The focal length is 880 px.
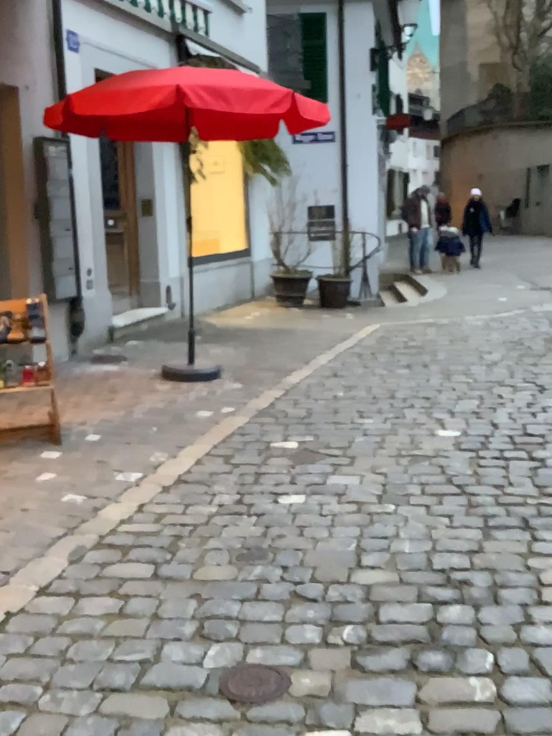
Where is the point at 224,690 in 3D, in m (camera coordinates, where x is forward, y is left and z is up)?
(2.44, 0.14, -0.87)

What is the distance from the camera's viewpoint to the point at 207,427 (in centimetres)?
486

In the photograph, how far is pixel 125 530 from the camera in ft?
11.7

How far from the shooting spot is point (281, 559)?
324 centimetres

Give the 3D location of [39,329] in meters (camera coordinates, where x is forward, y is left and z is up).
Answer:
(4.84, 1.30, 0.21)

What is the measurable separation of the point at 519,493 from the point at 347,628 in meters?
1.34

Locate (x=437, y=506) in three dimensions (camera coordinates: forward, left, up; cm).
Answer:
(367, -66, -57)

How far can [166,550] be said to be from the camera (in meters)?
3.37

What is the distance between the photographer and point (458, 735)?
217 cm

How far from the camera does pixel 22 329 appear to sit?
15.8 feet

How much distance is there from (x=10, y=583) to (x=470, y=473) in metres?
2.06

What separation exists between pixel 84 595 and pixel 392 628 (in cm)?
105

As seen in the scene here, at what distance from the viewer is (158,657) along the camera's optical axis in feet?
8.59

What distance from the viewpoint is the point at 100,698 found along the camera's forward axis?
2425mm

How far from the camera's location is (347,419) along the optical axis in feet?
16.3
